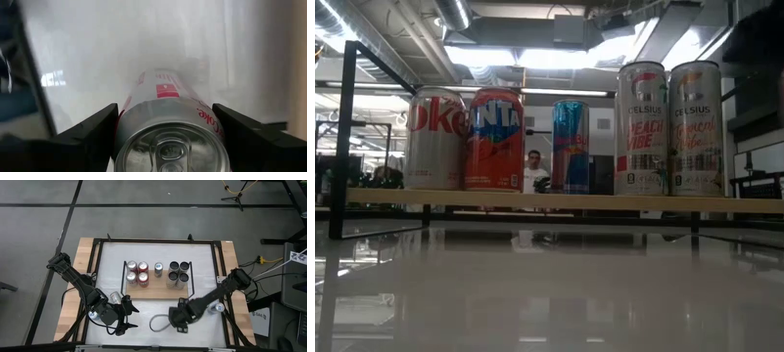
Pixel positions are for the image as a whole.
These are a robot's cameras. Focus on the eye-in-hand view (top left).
Q: From where the fingers are now, what move reaches the silver Coke can at (165, 110)? Give all three directions.
A: left: 4 mm, then up: 18 mm, then back: 29 mm
